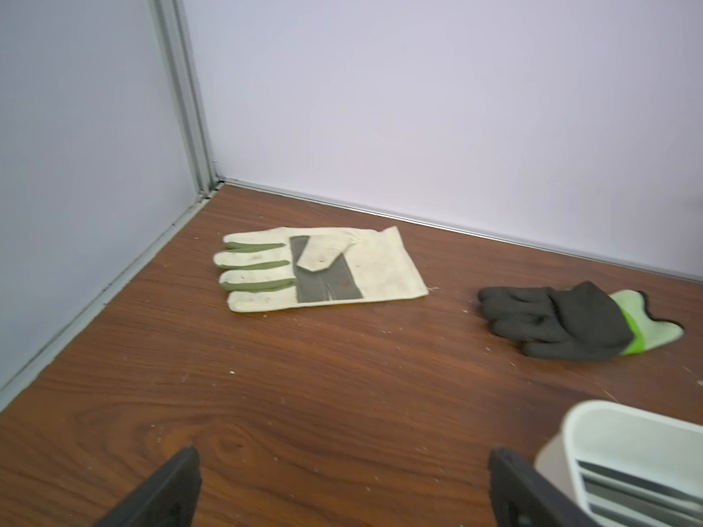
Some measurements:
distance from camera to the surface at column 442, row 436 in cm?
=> Looks like 25.5 centimetres.
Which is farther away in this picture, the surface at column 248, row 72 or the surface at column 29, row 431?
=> The surface at column 248, row 72 is deeper.
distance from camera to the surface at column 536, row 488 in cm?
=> 7.1 centimetres from the camera.
